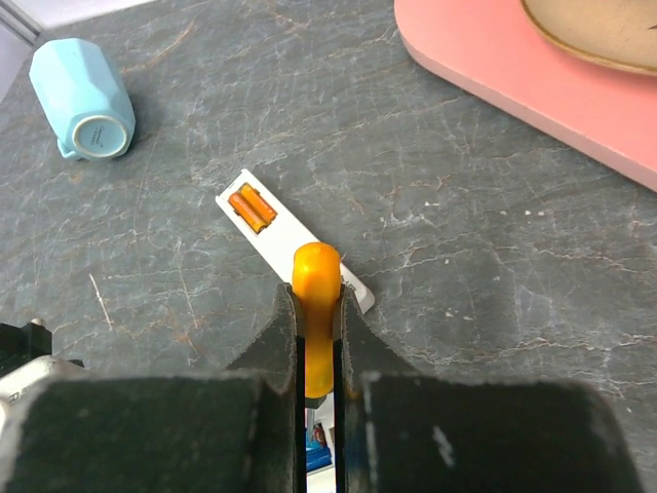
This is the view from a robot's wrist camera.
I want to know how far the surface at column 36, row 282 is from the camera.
39.2 cm or so.
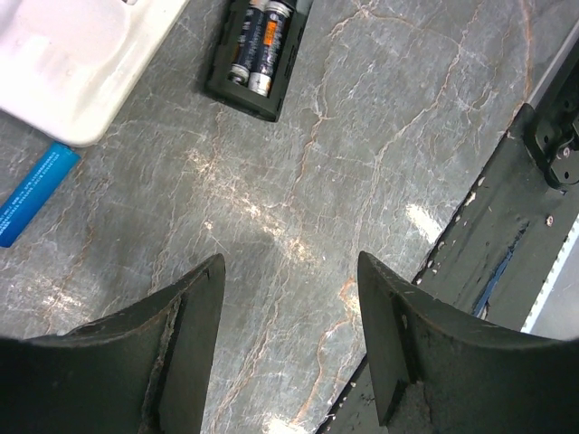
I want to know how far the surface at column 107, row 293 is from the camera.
15.0 cm or so.
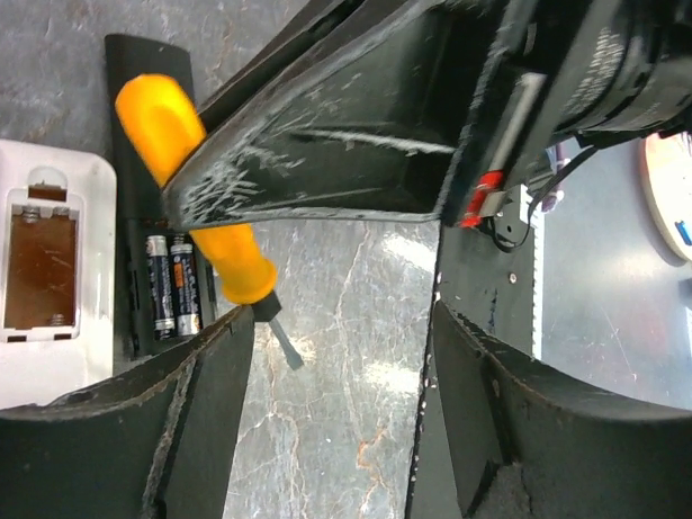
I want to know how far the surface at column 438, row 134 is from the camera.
12.9 cm or so.
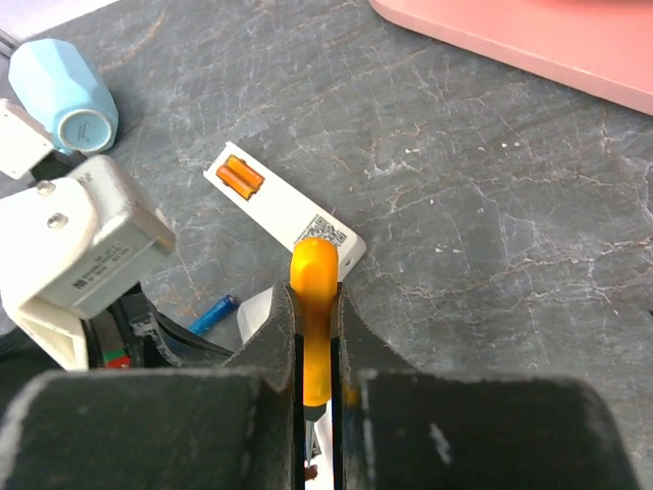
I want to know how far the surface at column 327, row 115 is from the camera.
31.1 cm or so.
